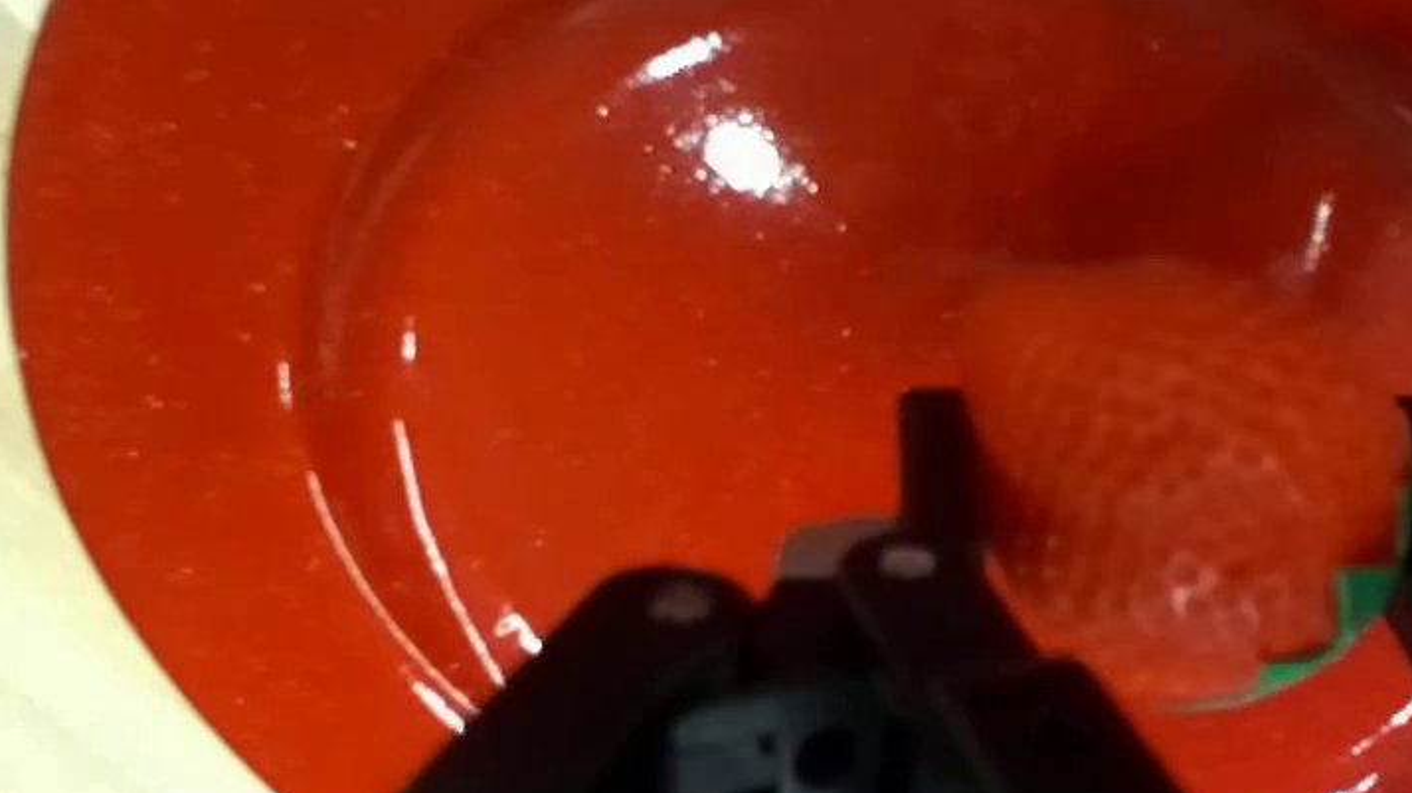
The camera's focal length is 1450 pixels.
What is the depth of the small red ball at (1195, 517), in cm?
15.6
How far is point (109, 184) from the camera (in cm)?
19.0
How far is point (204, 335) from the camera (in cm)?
20.7
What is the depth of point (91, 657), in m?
0.286
